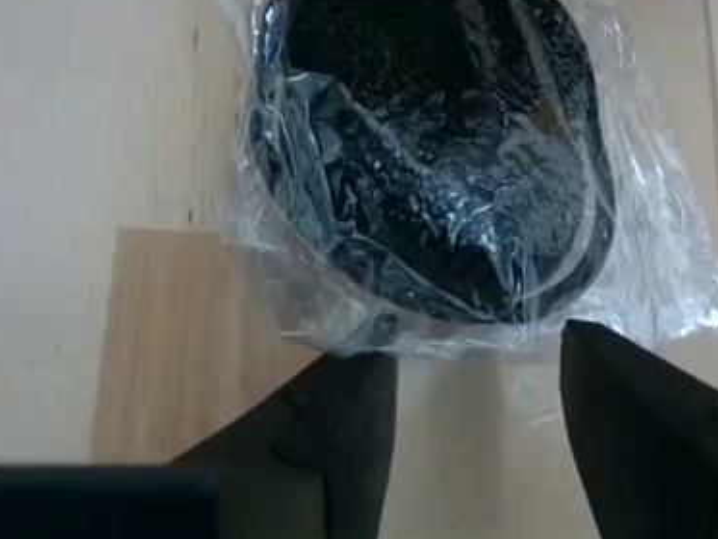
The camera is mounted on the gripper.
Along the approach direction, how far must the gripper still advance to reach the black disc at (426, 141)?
2.2 centimeters
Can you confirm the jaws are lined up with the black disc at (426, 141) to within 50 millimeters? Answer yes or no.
yes
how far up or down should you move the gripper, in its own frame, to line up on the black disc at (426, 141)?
up by 3.0 centimeters
